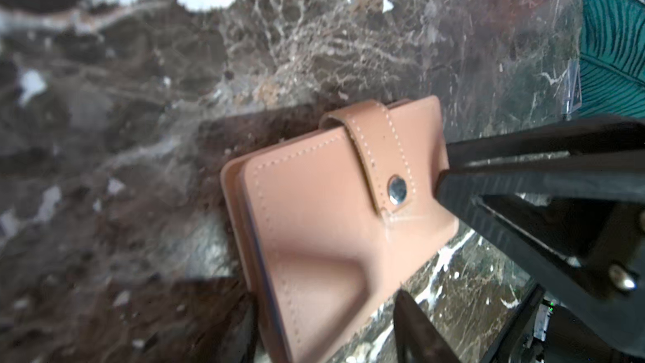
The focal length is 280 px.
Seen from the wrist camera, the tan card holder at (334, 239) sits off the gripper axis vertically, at 2.4cm up.
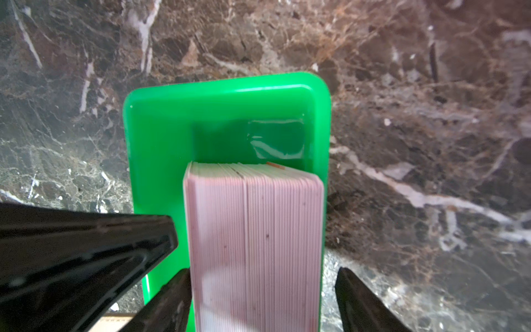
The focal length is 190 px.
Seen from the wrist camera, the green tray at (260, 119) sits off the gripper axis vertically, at 6.4cm up.
